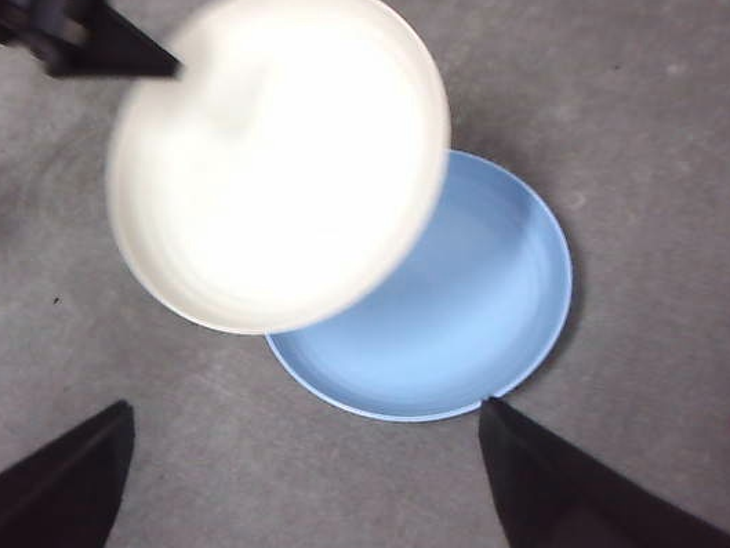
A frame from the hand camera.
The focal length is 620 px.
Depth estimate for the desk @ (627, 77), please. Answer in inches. In camera coordinates, the desk @ (627, 77) has a depth of 18.5 in.
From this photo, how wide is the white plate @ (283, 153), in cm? The white plate @ (283, 153) is approximately 20.0 cm in width.
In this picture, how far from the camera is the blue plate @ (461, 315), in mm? The distance from the camera to the blue plate @ (461, 315) is 402 mm.
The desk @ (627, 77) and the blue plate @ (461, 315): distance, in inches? The vector from the desk @ (627, 77) to the blue plate @ (461, 315) has a length of 9.2 in.
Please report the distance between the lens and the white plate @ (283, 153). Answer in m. The distance between the lens and the white plate @ (283, 153) is 0.357 m.
